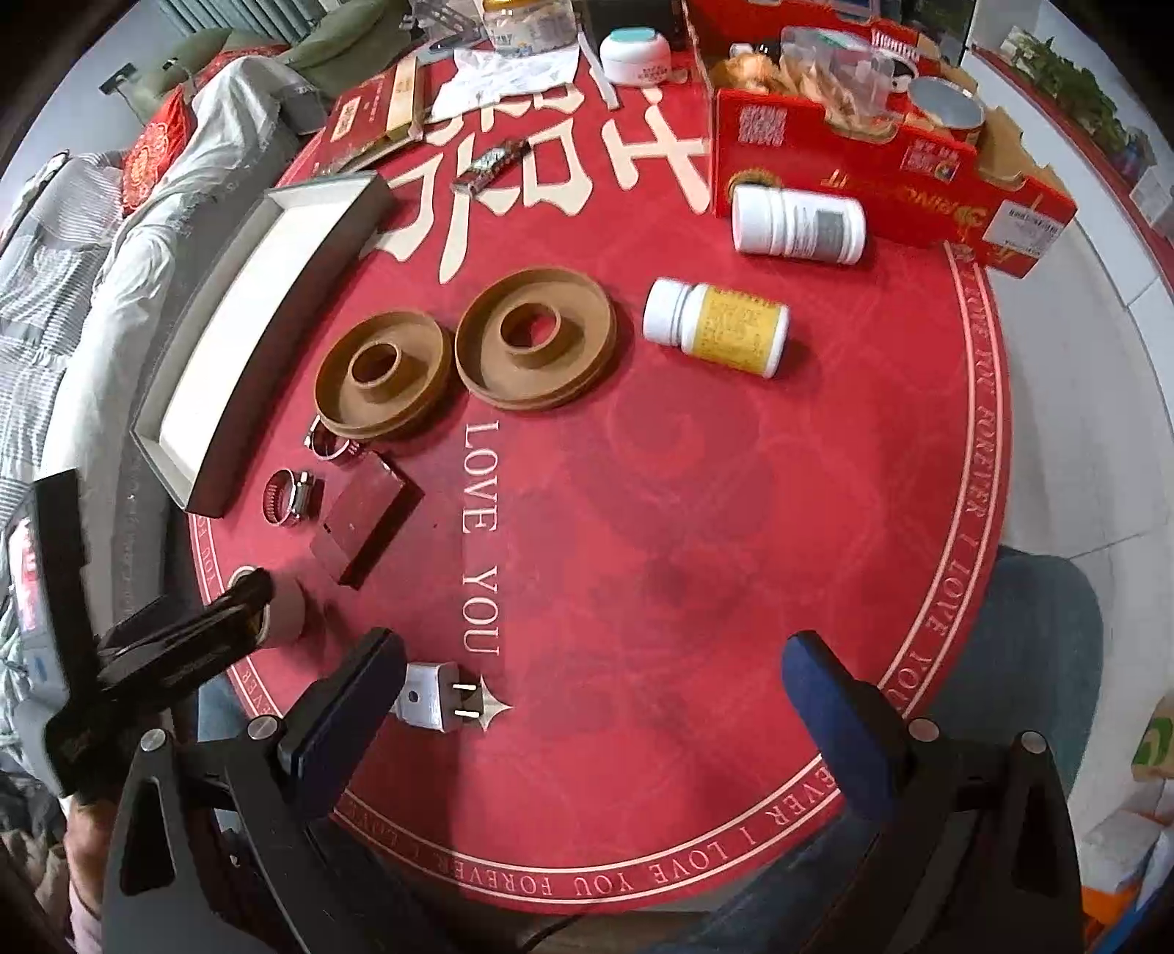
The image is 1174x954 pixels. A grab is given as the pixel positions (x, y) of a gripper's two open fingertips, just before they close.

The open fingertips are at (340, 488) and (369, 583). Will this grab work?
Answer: Yes

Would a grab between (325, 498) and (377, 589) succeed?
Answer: Yes

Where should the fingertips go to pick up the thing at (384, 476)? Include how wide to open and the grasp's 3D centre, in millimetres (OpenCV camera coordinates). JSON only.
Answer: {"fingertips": [[337, 490], [391, 552]], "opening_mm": 55, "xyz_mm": [-124, 9, 221]}

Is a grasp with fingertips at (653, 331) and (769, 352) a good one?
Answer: No

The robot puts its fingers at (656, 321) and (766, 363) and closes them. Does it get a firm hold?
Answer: No

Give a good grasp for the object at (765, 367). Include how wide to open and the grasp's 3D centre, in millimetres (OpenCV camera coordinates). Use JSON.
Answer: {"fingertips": [[631, 319], [795, 373]], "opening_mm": 84, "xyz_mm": [57, -75, 200]}

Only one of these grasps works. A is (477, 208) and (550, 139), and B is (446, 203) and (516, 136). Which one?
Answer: B

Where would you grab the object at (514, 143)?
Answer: [[448, 203], [531, 137]]

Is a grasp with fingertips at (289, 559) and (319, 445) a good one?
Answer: No

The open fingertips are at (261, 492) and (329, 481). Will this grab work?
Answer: Yes

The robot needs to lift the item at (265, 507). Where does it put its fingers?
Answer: [[280, 545], [302, 455]]

